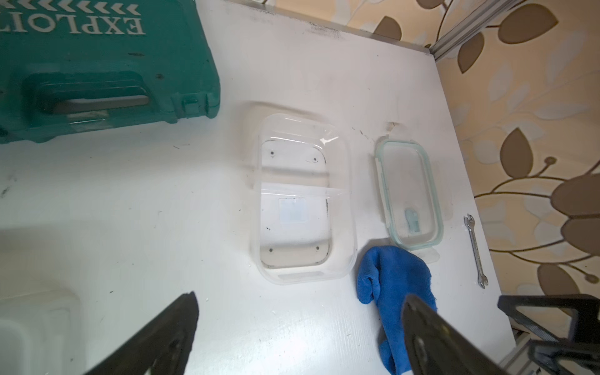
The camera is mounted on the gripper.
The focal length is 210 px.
<question>How far does the TCP still need to travel forward to reach the level of the blue cloth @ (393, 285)? (in inches)</question>
<answer>about 6.2 inches</answer>
<question>What depth would a depth sensor at the camera report for the teal tool case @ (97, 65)? (in inches)</question>
<answer>about 8.0 inches</answer>
<question>I need to line up with the teal tool case. How far sideways? (in inches)</question>
<answer>left 7.7 inches</answer>
